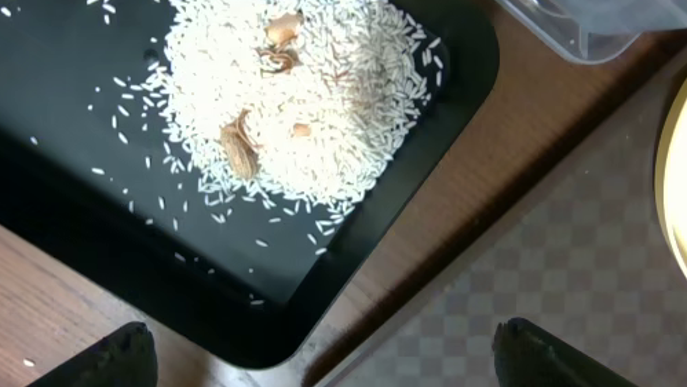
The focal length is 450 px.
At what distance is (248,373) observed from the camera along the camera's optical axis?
0.260m

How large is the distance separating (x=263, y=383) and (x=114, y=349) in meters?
0.198

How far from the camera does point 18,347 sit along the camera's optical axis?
257mm

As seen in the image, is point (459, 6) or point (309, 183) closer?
point (459, 6)

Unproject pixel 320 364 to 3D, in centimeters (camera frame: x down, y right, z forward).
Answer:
(9.8, -1.4, 25.8)

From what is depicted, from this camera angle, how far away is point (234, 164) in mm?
218

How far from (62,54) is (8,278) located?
0.133 metres

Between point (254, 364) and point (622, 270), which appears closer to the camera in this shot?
point (254, 364)

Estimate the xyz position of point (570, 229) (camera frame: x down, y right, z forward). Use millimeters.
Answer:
(18, 115, 233)

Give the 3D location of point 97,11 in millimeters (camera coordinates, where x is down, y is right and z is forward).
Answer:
(-87, -118, 206)

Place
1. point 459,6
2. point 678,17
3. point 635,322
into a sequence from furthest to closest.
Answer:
1. point 635,322
2. point 459,6
3. point 678,17

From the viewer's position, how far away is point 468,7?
0.188 metres

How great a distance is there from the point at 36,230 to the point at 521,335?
0.210 m

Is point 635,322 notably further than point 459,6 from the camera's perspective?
Yes

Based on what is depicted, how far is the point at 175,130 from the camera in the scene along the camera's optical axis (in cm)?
22.0

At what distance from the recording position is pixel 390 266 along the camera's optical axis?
0.242 metres

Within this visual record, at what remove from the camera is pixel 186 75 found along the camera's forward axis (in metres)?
0.212

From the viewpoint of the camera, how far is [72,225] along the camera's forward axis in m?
0.218

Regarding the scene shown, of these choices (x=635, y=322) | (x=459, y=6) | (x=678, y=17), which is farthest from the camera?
(x=635, y=322)

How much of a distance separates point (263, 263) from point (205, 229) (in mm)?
36

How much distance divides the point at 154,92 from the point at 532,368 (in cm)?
20.3

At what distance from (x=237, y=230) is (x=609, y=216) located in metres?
0.189

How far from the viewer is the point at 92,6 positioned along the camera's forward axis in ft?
0.675
